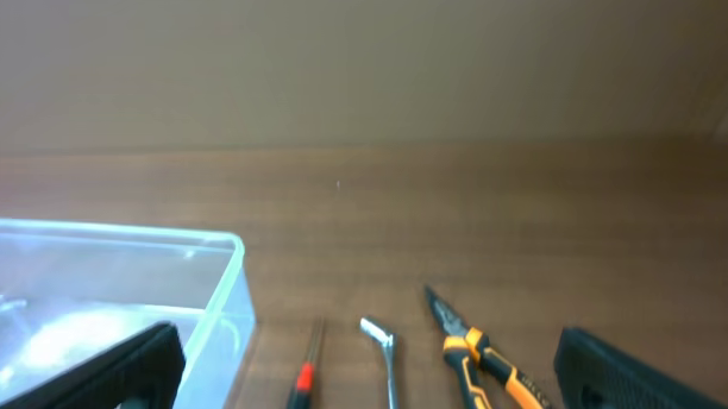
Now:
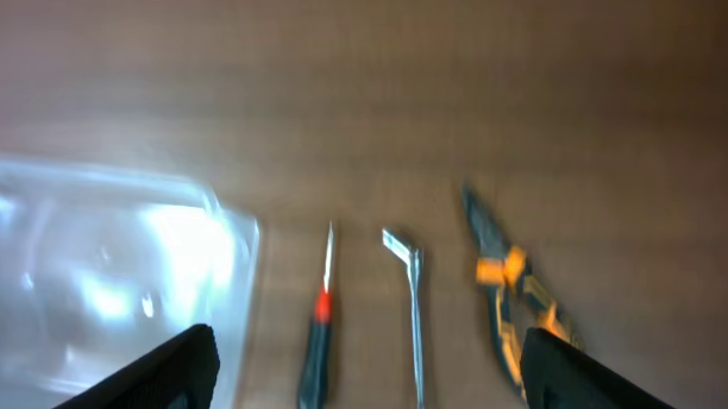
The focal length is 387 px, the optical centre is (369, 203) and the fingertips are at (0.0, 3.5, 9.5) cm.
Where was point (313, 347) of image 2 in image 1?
out of view
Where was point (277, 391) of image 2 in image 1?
out of view
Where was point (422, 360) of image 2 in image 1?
out of view
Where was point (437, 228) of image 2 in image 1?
[407, 323]
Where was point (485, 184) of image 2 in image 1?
[443, 292]
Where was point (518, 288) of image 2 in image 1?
[480, 358]
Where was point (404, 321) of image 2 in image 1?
[380, 397]
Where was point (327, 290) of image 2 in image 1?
[310, 365]
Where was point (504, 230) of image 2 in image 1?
[463, 318]
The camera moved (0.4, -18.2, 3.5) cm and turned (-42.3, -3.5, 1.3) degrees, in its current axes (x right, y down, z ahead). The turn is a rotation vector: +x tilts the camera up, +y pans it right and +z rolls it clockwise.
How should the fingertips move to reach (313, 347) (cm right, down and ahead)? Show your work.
Match in image 1: out of view, so can't triangulate
Depth ≈ 28.6 cm
Right of the camera = (x − centre x) × depth / focal length = (313 − 369) × 28.6 / 387 = -4.1 cm
Down from the camera = (y − centre y) × depth / focal length = (347 − 203) × 28.6 / 387 = 10.6 cm
Offset = (right, down, depth) − fingertips = (-4.1, 10.6, 28.6) − (0.0, 3.5, 9.5) = (-4.1, 7.1, 19.1) cm
Would closing now pinch that exact spot? no
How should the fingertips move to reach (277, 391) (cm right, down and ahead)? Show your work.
Match in image 1: out of view, so can't triangulate
Depth ≈ 29.9 cm
Right of the camera ≈ -7.2 cm
Down from the camera ≈ 14.7 cm
Offset = (right, down, depth) − fingertips = (-7.2, 14.7, 29.9) − (0.0, 3.5, 9.5) = (-7.2, 11.2, 20.4) cm
Would closing now pinch that exact spot? no
